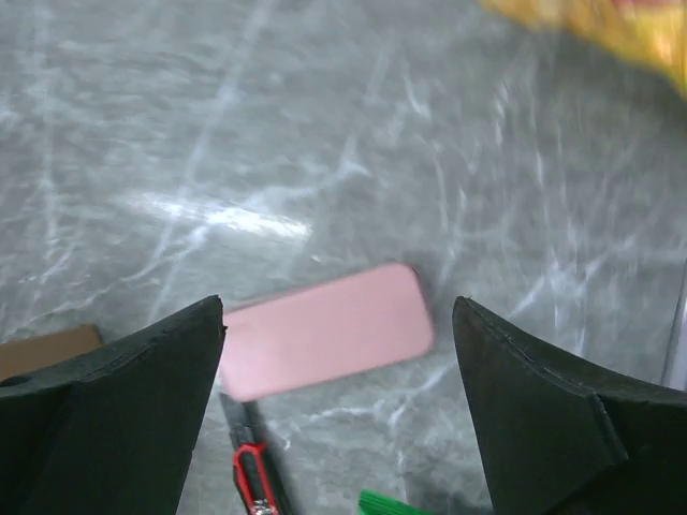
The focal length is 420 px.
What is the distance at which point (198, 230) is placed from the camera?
1.156 ft

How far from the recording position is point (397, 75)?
0.33 metres

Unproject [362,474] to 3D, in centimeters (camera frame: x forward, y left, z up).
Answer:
(33.3, -0.8, -17.4)

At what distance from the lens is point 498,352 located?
0.337ft

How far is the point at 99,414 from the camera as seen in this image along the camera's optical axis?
0.07 m

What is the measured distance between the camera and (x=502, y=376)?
10.0cm

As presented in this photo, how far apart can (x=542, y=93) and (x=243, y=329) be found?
0.939ft

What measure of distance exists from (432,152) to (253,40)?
17.4 cm

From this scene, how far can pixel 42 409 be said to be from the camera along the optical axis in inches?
2.41

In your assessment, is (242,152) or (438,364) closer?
(438,364)

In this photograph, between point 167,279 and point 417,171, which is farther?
point 167,279

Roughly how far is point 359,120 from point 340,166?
0.127 feet

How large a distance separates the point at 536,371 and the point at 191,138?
342 mm

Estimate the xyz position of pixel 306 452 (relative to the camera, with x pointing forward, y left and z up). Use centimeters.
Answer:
(33.9, 3.7, -15.9)

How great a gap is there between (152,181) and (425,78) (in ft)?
0.79

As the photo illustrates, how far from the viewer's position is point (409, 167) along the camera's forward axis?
32.6 cm

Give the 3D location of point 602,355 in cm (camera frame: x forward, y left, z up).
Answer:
(30.7, -18.4, -7.4)

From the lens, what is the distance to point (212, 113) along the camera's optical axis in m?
0.35

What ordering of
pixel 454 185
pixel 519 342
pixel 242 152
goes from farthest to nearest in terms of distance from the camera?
pixel 242 152 > pixel 454 185 > pixel 519 342

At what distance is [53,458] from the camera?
6.4 cm

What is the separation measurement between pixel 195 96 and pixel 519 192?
273 millimetres

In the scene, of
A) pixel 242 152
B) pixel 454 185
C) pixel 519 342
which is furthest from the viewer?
pixel 242 152
